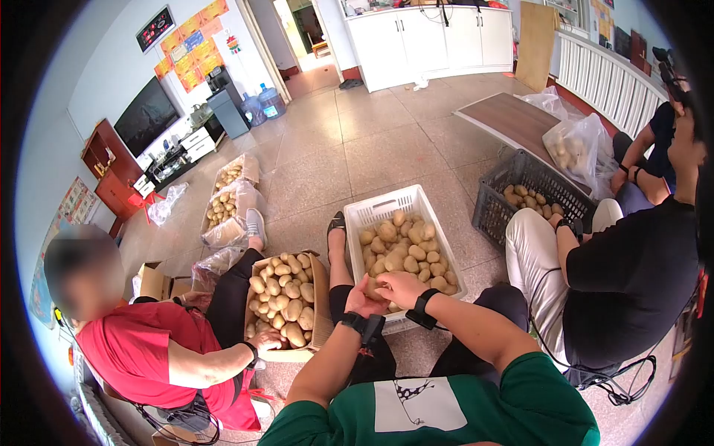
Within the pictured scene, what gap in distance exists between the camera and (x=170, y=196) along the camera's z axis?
230.6cm

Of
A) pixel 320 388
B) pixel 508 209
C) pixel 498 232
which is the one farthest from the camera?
pixel 498 232

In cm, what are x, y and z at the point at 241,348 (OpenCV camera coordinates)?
(-37.4, 39.8, 53.7)

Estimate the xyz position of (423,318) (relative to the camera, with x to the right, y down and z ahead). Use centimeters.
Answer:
(12.4, 21.6, 44.1)

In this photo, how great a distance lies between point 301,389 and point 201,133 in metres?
3.664

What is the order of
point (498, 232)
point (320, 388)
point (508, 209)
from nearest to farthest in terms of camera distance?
point (320, 388) → point (508, 209) → point (498, 232)

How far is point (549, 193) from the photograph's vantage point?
83.3 cm

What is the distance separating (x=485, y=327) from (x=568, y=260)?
272mm

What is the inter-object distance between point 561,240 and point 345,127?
1.966 meters

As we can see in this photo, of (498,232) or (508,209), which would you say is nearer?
(508,209)

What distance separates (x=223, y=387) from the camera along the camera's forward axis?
1.472ft

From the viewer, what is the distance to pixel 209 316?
2.130 feet

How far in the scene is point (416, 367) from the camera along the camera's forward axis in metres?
0.717

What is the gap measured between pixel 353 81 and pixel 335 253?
285.2 cm

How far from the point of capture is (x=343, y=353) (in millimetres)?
400

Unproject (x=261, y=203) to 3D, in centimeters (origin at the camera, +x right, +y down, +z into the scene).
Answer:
(-71.9, -9.2, 147.9)

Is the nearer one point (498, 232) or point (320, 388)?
point (320, 388)

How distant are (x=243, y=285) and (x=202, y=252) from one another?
1.129 m

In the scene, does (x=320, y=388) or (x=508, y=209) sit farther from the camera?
(x=508, y=209)

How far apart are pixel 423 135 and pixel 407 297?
1484 mm

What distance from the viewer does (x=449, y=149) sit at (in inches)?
57.19

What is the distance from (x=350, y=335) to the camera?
0.432 meters

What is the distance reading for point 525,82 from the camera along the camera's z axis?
2267 millimetres
